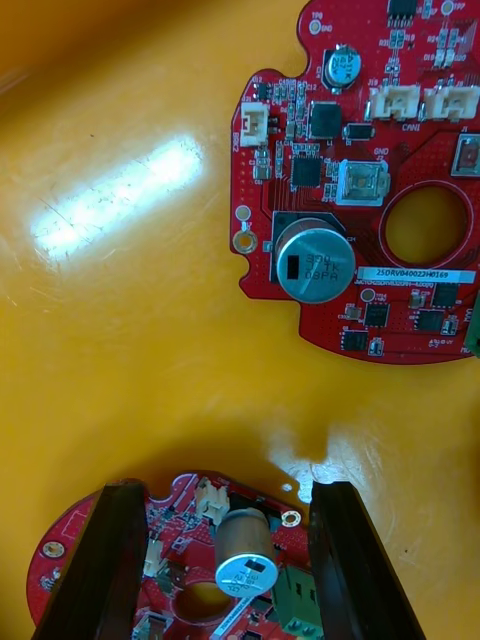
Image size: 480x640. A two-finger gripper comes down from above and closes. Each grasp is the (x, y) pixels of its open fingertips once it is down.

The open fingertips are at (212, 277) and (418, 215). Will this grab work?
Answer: Yes

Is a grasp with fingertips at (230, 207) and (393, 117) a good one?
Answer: No

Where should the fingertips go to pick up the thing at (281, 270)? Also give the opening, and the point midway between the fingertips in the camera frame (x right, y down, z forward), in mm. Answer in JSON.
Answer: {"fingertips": [[236, 282], [391, 217]], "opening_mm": 38, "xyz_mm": [19, -14, 91]}

